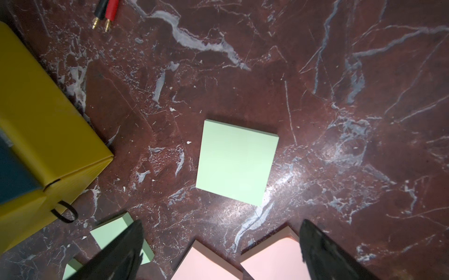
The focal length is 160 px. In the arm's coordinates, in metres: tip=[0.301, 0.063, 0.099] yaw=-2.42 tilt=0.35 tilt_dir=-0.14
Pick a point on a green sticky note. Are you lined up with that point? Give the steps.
Green sticky note: pixel (237, 151)
Where the gripper would land: (238, 172)
Offset right in the picture ≈ -0.001 m
Offset up in the picture ≈ 0.023 m
Picture right, in the arm's axes = (cos(yaw), sin(yaw)) = (cos(-2.42), sin(-2.42)) = (-0.751, -0.661)
Picture up, in the arm's axes = (-sin(yaw), cos(yaw)) = (0.661, -0.751)
Move = offset right × picture right + offset up × picture up = -0.001 × (-0.751, -0.661) + 0.023 × (0.661, -0.751) = (0.016, -0.017) m
New position = tip + move = (0.301, 0.063) + (0.016, -0.017) = (0.317, 0.046) m
Distance to move = √(0.016² + (-0.017)²) = 0.023 m
Lined up (within 0.02 m)? 0.023 ≥ 0.02, so no
